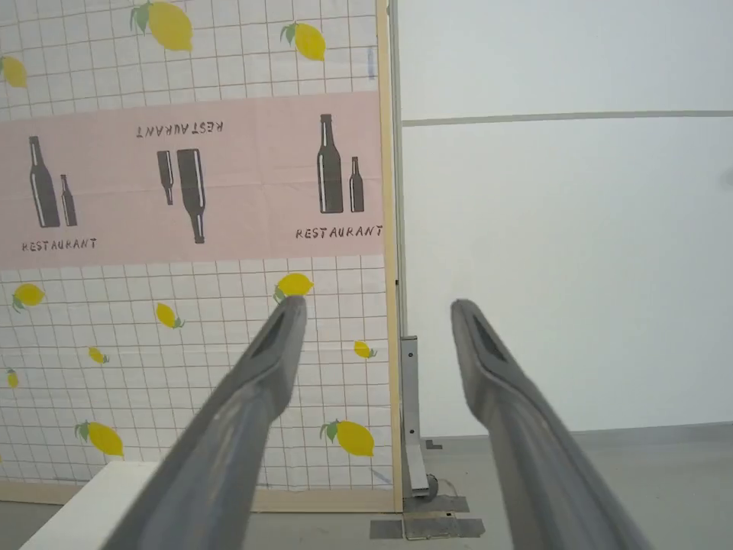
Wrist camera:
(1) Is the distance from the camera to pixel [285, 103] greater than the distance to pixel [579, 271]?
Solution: No
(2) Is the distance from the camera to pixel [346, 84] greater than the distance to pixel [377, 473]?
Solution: No
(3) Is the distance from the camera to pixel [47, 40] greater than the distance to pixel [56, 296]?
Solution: No
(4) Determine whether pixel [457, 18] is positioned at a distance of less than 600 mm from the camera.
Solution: No
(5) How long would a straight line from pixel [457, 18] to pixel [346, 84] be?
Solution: 330 mm
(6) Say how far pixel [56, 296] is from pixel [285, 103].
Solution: 649 mm
